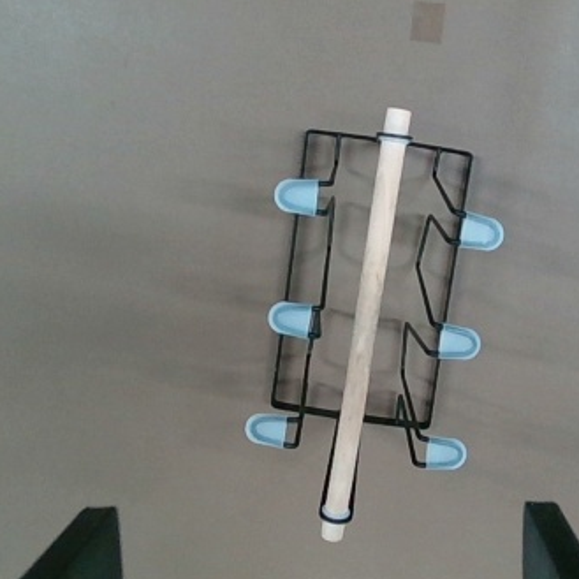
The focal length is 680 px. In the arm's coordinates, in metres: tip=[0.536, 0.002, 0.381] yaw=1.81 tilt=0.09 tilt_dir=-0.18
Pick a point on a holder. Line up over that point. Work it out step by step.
Holder: pixel (366, 305)
Spot straight below the gripper: (364, 298)
Offset right in the image: about 0.001 m
Offset up in the image: about -0.004 m
Image right, in the arm's axes = (cos(yaw), sin(yaw)) = (cos(1.81), sin(1.81)) = (-0.237, 0.972)
Image up, in the arm's axes = (-sin(yaw), cos(yaw)) = (-0.972, -0.237)
Move = offset right * image right + offset up * image up = 0.001 * (-0.237, 0.972) + (-0.004) * (-0.972, -0.237) = (0.004, 0.002) m
Goal = tip + move = (0.536, 0.002) + (0.004, 0.002) = (0.540, 0.004) m
Length of the move = sqrt(0.004^2 + 0.002^2) = 0.004 m
Lined up before moving (within 0.02 m)? 0.004 < 0.02, so yes
